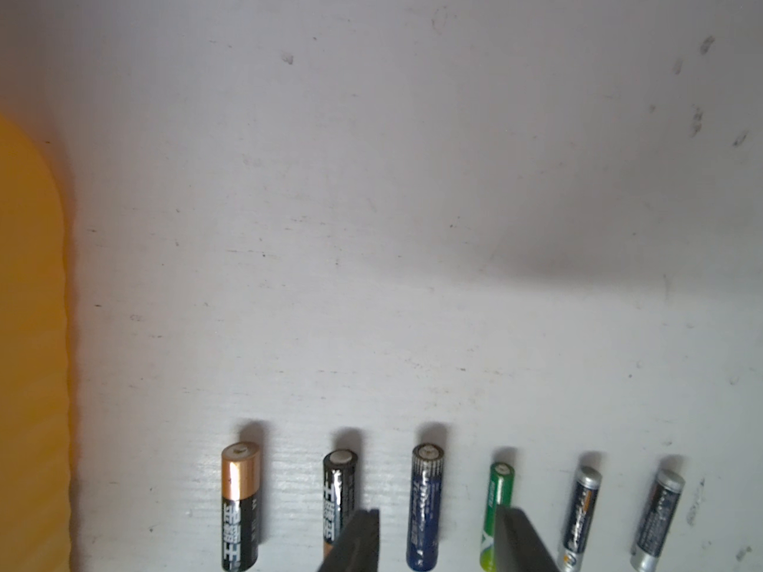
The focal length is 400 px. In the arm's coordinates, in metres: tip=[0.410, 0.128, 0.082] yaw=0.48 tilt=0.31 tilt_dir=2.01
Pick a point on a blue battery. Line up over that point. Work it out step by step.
Blue battery: at (426, 455)
Where the gripper would land: (431, 408)
Offset right in the picture ≈ -0.002 m
Offset up in the picture ≈ -0.015 m
Picture right, in the arm's axes = (cos(yaw), sin(yaw)) = (cos(0.48), sin(0.48)) = (0.887, 0.462)
Picture up, in the arm's axes = (-sin(yaw), cos(yaw)) = (-0.462, 0.887)
Move = offset right * picture right + offset up * picture up = -0.002 * (0.887, 0.462) + (-0.015) * (-0.462, 0.887) = (0.005, -0.014) m
Goal = tip + move = (0.410, 0.128) + (0.005, -0.014) = (0.415, 0.114) m
Distance to move = sqrt(0.005^2 + (-0.014)^2) = 0.015 m
Already lined up (within 0.02 m)? 0.015 < 0.02, so yes
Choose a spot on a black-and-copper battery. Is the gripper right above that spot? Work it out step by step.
Black-and-copper battery: at (241, 455)
Where the gripper would land: (431, 408)
Offset right in the picture ≈ -0.075 m
Offset up in the picture ≈ -0.014 m
Picture right, in the arm's axes = (cos(yaw), sin(yaw)) = (cos(0.48), sin(0.48)) = (0.887, 0.462)
Picture up, in the arm's axes = (-sin(yaw), cos(yaw)) = (-0.462, 0.887)
Move = offset right * picture right + offset up * picture up = -0.075 * (0.887, 0.462) + (-0.014) * (-0.462, 0.887) = (-0.060, -0.047) m
Goal = tip + move = (0.410, 0.128) + (-0.060, -0.047) = (0.350, 0.081) m
Distance to move = sqrt((-0.060)^2 + (-0.047)^2) = 0.076 m
Lined up (within 0.02 m)? 0.076 >= 0.02, so no
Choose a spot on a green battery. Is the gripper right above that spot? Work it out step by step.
Green battery: at (501, 481)
Where the gripper would land: (431, 408)
Offset right in the picture ≈ 0.028 m
Offset up in the picture ≈ -0.026 m
Picture right, in the arm's axes = (cos(yaw), sin(yaw)) = (cos(0.48), sin(0.48)) = (0.887, 0.462)
Picture up, in the arm's axes = (-sin(yaw), cos(yaw)) = (-0.462, 0.887)
Move = offset right * picture right + offset up * picture up = 0.028 * (0.887, 0.462) + (-0.026) * (-0.462, 0.887) = (0.037, -0.010) m
Goal = tip + move = (0.410, 0.128) + (0.037, -0.010) = (0.447, 0.118) m
Distance to move = sqrt(0.037^2 + (-0.010)^2) = 0.038 m
Lined up (within 0.02 m)? 0.038 >= 0.02, so no
